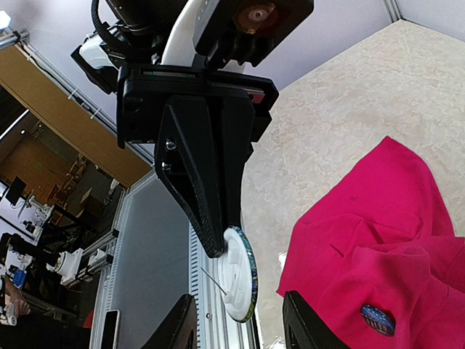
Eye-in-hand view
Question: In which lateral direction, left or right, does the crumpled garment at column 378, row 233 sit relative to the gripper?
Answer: Right, that's it.

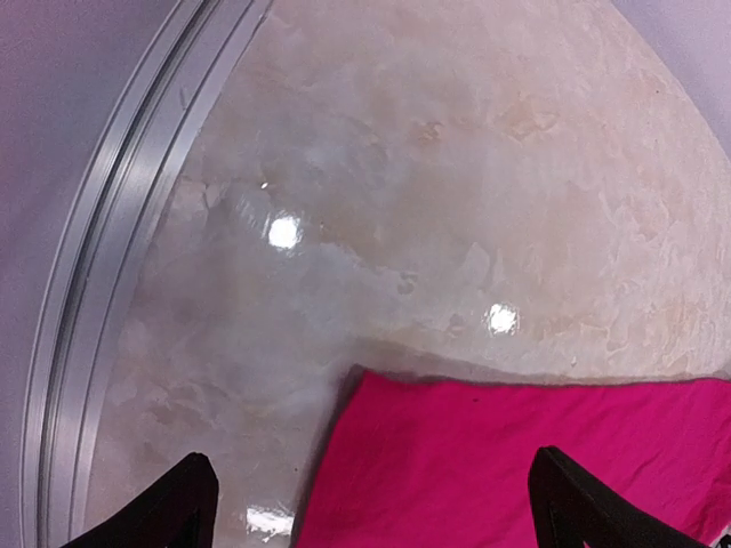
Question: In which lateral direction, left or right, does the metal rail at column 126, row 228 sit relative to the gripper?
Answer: Left, that's it.

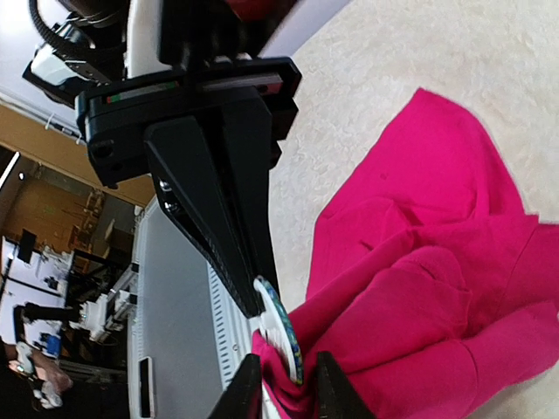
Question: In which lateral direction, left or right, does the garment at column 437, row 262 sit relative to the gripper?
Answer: Right, that's it.

